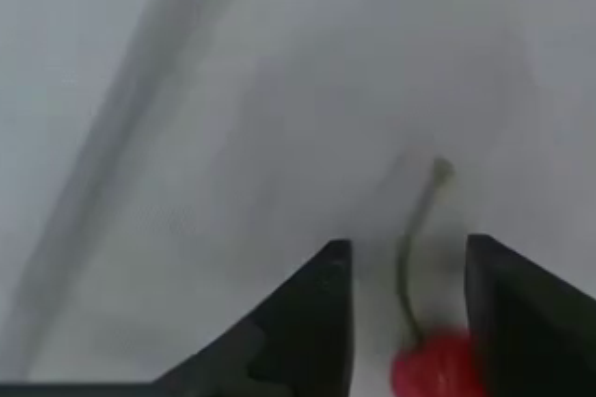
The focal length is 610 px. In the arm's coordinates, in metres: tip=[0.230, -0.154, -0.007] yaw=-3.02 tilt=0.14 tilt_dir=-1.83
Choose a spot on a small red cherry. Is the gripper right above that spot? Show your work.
Small red cherry: pixel (442, 394)
Spot straight below the gripper: (400, 246)
Error right in the picture ~ 0.007 m
Error up in the picture ~ -0.026 m
Picture right, in the arm's axes = (cos(yaw), sin(yaw)) = (cos(-3.02), sin(-3.02)) = (-0.993, -0.121)
Picture up, in the arm's axes = (-sin(yaw), cos(yaw)) = (0.121, -0.993)
Move = error right * picture right + error up * picture up = 0.007 * (-0.993, -0.121) + (-0.026) * (0.121, -0.993) = (-0.010, 0.025) m
Target = tip + move = (0.230, -0.154) + (-0.010, 0.025) = (0.220, -0.129) m
Distance to move = sqrt((-0.010)**2 + 0.025**2) = 0.027 m
Lined up (within 0.02 m)? 0.027 >= 0.02, so no
